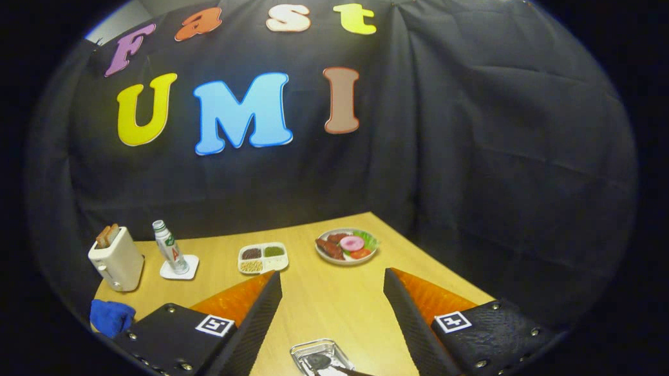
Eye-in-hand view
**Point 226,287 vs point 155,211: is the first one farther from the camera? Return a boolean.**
False

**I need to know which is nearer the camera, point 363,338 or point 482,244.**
point 363,338

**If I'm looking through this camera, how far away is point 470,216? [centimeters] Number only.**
65.3

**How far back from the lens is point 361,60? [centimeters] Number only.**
73.7

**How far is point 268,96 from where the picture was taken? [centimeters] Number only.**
66.7

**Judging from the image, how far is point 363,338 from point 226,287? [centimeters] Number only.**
38.4

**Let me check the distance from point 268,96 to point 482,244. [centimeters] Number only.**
99.0

